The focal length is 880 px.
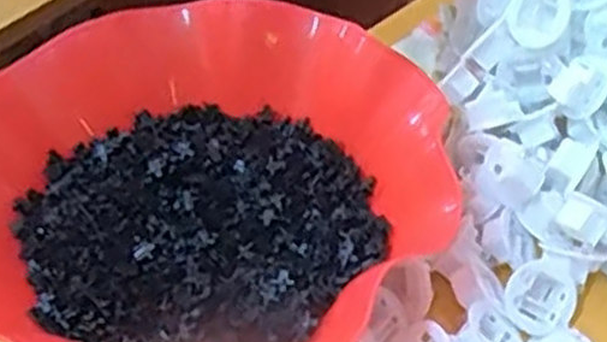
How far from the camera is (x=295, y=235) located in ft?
1.33

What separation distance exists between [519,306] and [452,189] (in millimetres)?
64

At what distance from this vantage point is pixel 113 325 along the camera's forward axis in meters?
0.38

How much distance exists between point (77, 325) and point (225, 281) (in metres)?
0.07

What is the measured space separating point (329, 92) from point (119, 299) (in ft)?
0.46

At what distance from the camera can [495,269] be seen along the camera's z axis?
39.2 centimetres

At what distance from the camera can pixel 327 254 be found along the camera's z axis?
388mm

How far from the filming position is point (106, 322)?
377 millimetres

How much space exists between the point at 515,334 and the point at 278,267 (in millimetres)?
108

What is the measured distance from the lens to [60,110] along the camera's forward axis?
41.7 centimetres

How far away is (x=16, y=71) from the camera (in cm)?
40.5

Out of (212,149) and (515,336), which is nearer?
(515,336)

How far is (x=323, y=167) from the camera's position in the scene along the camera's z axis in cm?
42.2

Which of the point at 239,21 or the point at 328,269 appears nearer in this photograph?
the point at 328,269

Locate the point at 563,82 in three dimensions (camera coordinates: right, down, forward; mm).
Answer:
(124, -42, 414)

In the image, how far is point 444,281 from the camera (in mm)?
387

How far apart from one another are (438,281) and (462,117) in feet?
0.28

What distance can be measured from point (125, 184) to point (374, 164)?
114mm

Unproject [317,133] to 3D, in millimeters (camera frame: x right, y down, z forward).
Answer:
(7, -18, 433)

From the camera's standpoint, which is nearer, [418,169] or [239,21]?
[418,169]

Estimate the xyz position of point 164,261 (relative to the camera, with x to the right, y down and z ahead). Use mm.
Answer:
(-61, 40, 392)
